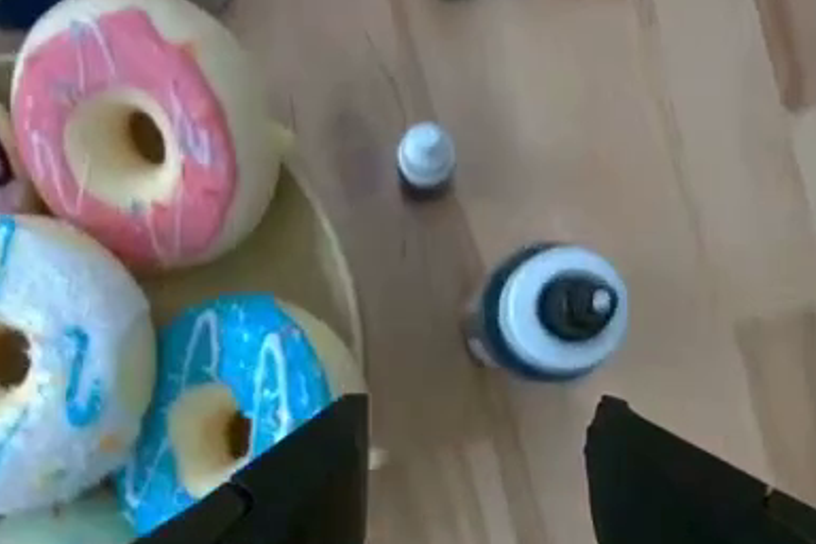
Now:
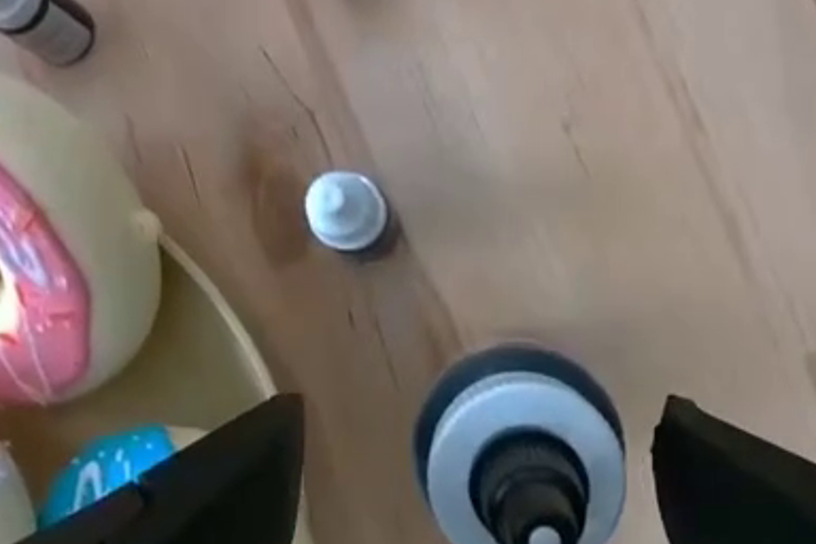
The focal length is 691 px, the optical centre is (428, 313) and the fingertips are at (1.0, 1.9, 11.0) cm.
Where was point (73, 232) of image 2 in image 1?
[238, 132]
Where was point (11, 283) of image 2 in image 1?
[177, 162]
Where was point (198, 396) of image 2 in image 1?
[296, 277]
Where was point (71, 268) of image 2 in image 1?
[230, 158]
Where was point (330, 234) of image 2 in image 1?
[417, 168]
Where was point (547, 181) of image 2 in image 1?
[563, 164]
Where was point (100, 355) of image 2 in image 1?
[227, 231]
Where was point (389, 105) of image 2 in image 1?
[456, 89]
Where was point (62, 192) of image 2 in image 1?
[237, 101]
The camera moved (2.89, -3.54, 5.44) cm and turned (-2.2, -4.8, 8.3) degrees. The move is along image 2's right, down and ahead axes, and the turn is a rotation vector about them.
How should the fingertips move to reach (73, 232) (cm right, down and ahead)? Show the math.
In image 1: (238, 132)
Lens distortion: small
With the camera's turn undone = (238, 132) rotated by (2.2, 4.8, -8.3) degrees = (272, 133)
Shift in x = 272 - 73 = 199 px
Pixels from centre = 272 - 428 = -156 px
Depth = (focal length × move right - pixels from centre × move ahead) / shift = (691 × 2.89 - (-156) × 5.44) / 199 = (1996.99 - (-848.64)) / 199 = 2845.63 / 199 = 14.3 cm
Right of the camera = (x - centre x) × depth / focal length = (73 - 428) × 14.3 / 691 = -7.3 cm
Down from the camera = (y - centre y) × depth / focal length = (232 - 313) × 14.3 / 691 = -1.7 cm
From the fingertips = (right, down, depth) - fingertips = (-7.3, -1.7, 14.3) - (1.0, 1.9, 11.0) = (-8.3, -3.6, 3.3) cm
Between the fingers? no
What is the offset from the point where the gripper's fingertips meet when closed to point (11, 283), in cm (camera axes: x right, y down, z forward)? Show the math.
In image 1: (177, 162)
Lens distortion: small
With the camera's turn undone = (177, 162) rotated by (2.2, 4.8, -8.3) degrees = (218, 172)
Shift in x = 218 - 11 = 207 px
Pixels from centre = 218 - 428 = -210 px
Depth = (focal length × move right - pixels from centre × move ahead) / shift = (691 × 2.89 - (-210) × 5.44) / 207 = (1996.99 - (-1142.4)) / 207 = 3139.39 / 207 = 15.2 cm
Right of the camera = (x - centre x) × depth / focal length = (11 - 428) × 15.2 / 691 = -9.2 cm
Down from the camera = (y - centre y) × depth / focal length = (283 - 313) × 15.2 / 691 = -0.7 cm
From the fingertips = (right, down, depth) - fingertips = (-9.2, -0.7, 15.2) - (1.0, 1.9, 11.0) = (-10.2, -2.6, 4.2) cm
Between the fingers? no
